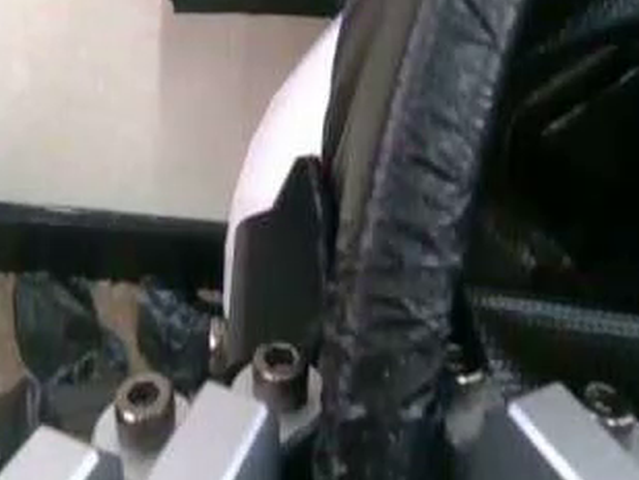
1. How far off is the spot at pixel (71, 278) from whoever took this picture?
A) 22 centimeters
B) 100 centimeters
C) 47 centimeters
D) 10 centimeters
C
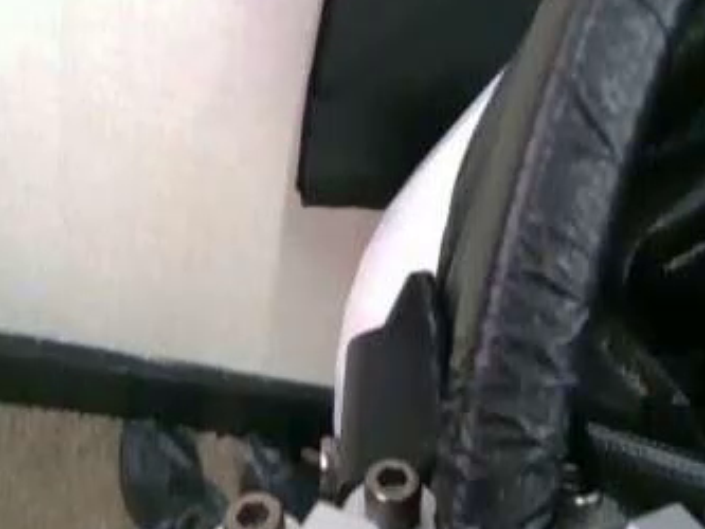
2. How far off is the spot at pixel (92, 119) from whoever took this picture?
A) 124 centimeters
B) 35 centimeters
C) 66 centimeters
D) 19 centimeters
B
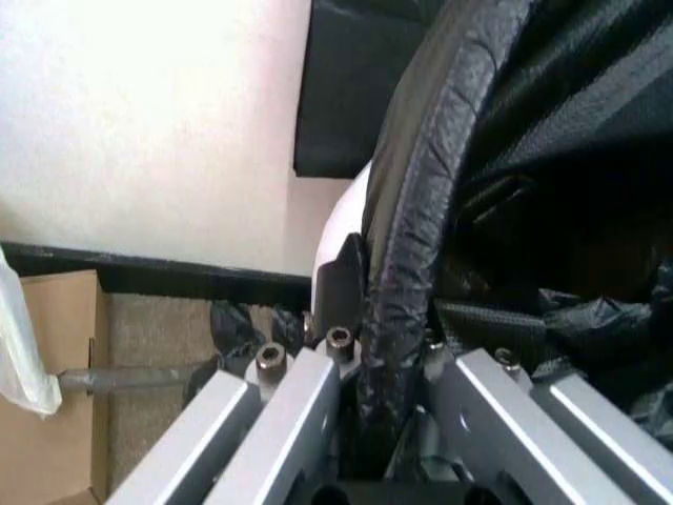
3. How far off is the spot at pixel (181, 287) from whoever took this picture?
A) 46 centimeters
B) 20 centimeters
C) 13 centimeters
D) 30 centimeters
A
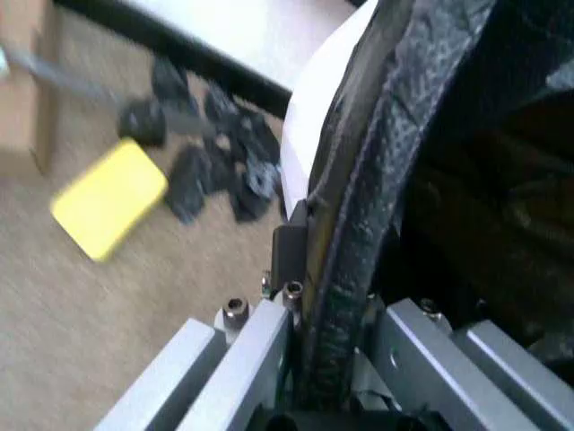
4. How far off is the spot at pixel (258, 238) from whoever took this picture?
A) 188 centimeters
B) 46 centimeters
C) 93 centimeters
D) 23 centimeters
B
